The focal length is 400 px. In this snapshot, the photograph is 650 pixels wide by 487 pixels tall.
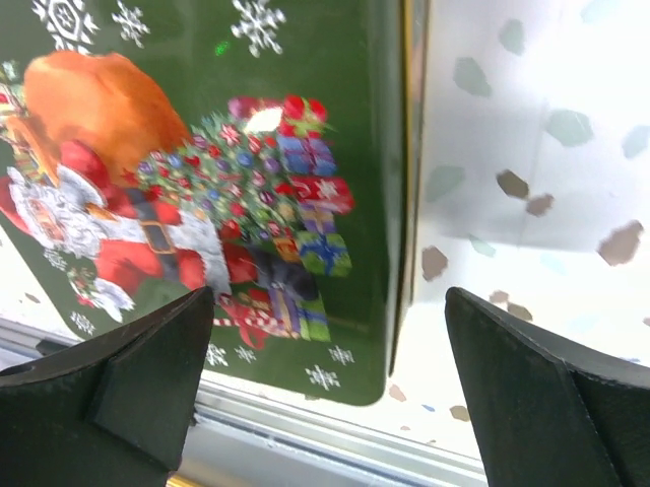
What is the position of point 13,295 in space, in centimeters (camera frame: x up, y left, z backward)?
(-4.5, 31.0, -38.4)

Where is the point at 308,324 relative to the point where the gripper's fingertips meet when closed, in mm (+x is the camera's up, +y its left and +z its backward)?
(-8, 7, 8)

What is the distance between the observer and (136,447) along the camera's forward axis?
0.297 ft

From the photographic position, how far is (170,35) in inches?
3.63

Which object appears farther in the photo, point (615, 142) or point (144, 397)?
point (615, 142)

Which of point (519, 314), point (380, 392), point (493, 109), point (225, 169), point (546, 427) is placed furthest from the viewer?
point (519, 314)

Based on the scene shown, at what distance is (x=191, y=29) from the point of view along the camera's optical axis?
0.295ft

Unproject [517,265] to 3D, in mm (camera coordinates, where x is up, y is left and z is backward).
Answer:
(-7, -78, -169)

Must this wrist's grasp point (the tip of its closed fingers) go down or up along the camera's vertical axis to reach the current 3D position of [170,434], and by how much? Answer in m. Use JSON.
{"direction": "down", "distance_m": 0.033}

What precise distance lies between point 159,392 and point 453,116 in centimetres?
12.7

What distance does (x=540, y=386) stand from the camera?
83 mm

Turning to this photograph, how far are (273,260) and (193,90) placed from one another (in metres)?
0.05

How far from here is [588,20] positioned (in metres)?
0.11

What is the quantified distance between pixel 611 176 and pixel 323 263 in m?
0.10

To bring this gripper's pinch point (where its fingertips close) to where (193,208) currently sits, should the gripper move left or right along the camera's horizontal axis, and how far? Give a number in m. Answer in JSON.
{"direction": "left", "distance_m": 0.042}

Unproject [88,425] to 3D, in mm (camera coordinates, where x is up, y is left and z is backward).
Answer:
(-33, 45, -73)

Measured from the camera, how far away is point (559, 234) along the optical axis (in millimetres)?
154

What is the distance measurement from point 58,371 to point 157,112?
2.69 inches

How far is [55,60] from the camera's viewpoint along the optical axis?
0.11 meters

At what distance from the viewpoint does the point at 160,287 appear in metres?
0.16

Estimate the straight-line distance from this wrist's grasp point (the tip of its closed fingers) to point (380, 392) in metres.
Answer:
0.04

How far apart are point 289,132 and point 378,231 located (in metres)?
0.04

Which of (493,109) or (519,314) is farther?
(519,314)

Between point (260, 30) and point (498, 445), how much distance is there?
0.12 meters

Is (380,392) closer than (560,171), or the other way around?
(560,171)

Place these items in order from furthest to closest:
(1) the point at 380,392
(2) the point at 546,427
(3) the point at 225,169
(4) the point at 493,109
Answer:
(1) the point at 380,392
(4) the point at 493,109
(3) the point at 225,169
(2) the point at 546,427

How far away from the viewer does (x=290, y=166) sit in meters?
0.10
